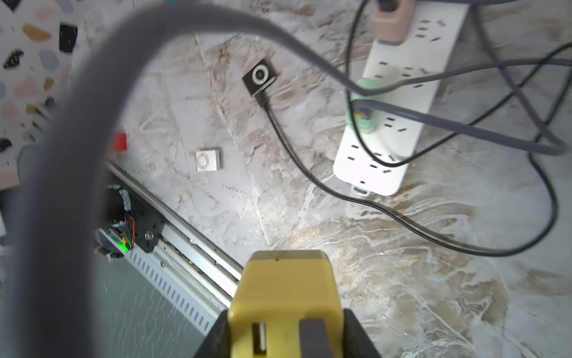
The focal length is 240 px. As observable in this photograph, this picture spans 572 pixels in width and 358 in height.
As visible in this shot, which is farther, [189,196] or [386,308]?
[189,196]

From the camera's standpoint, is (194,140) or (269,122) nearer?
(269,122)

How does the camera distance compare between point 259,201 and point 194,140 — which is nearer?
point 259,201

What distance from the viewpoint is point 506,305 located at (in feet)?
0.81

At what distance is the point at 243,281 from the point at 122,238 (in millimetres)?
451

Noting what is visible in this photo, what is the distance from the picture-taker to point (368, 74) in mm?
257

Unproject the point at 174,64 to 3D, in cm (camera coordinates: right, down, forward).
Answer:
(-17.7, -16.9, 38.6)

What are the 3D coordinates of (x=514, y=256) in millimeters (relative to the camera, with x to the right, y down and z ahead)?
(231, 73, 242)

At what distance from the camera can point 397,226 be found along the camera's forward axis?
280 mm

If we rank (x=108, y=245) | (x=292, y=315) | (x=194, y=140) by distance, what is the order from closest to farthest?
1. (x=292, y=315)
2. (x=194, y=140)
3. (x=108, y=245)

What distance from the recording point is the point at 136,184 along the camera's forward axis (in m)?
0.43

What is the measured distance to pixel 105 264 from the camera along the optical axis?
46.7 centimetres

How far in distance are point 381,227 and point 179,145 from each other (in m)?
0.32

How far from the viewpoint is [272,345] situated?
0.08 m

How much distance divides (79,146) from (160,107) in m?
0.42

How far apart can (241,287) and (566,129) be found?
12.57 inches

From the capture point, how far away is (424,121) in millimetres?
242

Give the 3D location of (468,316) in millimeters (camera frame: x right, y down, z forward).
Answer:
(199, 140, 258)

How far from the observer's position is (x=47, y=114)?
0.53 meters

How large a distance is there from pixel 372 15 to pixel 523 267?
0.890 feet

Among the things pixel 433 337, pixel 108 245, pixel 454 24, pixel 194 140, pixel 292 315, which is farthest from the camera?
pixel 108 245

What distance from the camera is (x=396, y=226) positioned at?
11.02 inches

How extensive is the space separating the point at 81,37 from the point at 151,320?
511mm
